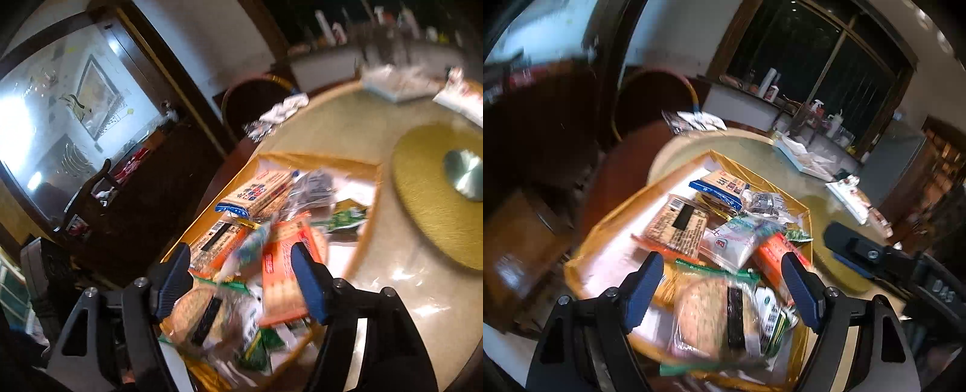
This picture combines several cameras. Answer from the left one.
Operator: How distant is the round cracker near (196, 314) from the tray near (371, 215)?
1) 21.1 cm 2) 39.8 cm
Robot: 1
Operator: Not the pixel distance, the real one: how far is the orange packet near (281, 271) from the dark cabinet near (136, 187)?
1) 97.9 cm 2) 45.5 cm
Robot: 1
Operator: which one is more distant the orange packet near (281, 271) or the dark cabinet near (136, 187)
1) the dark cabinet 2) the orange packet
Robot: 1
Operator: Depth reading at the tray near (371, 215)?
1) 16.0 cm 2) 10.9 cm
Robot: 1
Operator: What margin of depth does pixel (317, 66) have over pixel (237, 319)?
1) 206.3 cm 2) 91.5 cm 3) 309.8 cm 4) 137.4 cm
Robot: 2
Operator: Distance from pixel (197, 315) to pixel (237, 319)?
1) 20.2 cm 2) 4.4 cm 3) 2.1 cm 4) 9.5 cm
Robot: 2
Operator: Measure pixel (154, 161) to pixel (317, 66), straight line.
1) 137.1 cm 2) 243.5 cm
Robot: 1
